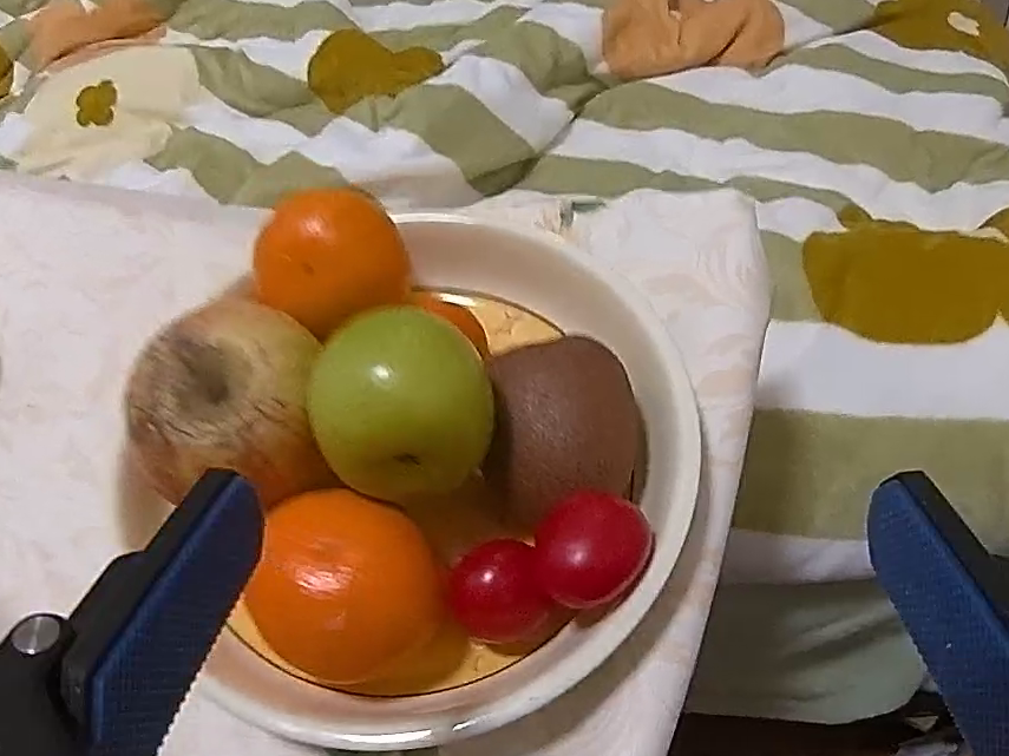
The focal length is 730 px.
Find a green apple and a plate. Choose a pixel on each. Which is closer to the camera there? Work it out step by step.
Green apple: at (397, 387), depth ~ 18.2 cm
Plate: at (463, 254), depth ~ 28.6 cm
Compare the depths: 18.2 < 28.6
Closer to the camera: green apple
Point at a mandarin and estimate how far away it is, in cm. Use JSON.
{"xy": [345, 600], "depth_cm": 16.7}
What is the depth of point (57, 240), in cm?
34.2
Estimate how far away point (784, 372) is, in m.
0.41
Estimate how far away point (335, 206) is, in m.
0.24
